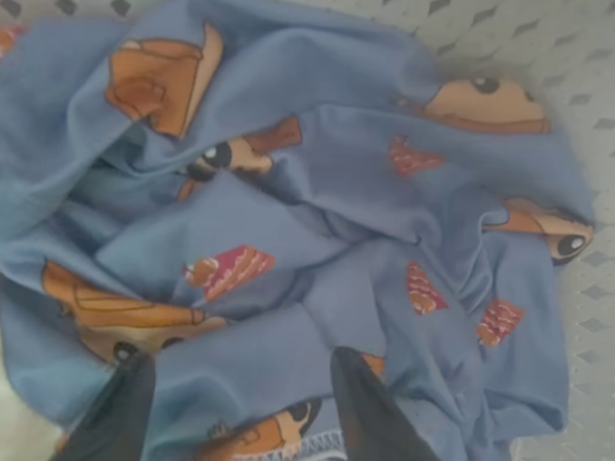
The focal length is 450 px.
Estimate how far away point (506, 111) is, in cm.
12.5
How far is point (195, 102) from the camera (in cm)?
10.5
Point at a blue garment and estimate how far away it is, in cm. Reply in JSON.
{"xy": [222, 159], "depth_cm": 10.9}
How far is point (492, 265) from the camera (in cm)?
15.2
